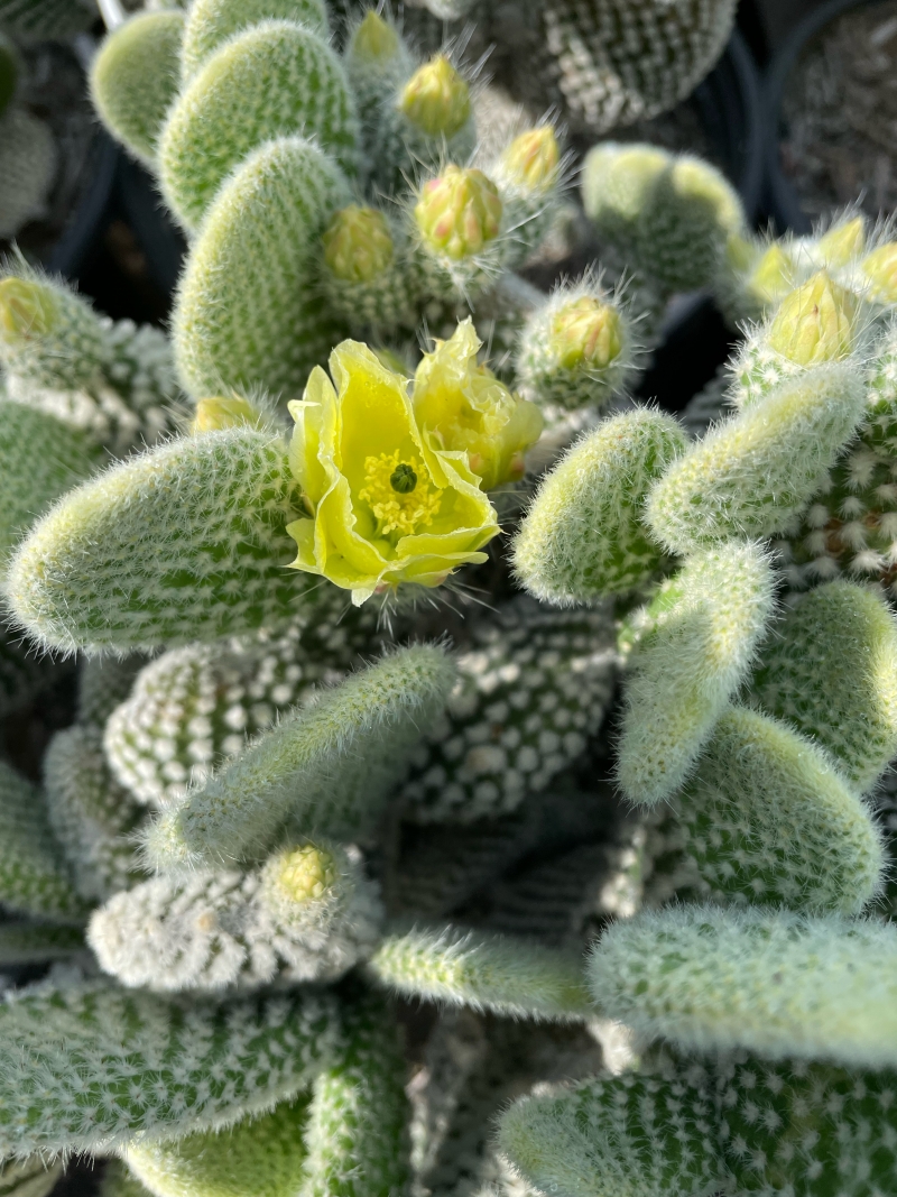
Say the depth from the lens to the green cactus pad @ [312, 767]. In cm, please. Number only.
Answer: 23.2
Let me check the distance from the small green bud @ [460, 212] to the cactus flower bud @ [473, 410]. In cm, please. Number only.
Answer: 4.2
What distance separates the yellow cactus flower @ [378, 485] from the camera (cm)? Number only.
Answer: 25.7
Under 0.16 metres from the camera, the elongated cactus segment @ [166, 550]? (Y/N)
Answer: N
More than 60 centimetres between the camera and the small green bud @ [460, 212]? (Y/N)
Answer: N
